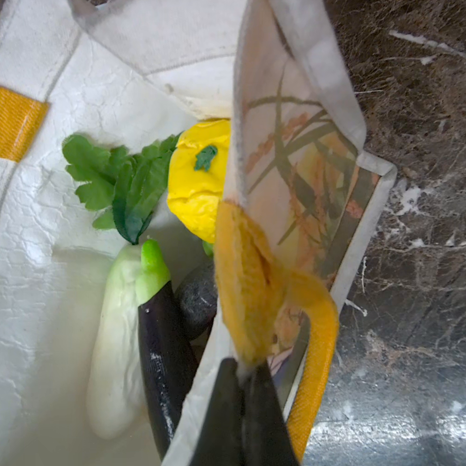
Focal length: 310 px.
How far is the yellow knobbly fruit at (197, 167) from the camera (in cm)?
15.6
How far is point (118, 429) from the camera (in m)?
0.22
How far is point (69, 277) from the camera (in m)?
0.22
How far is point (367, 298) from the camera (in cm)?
25.8
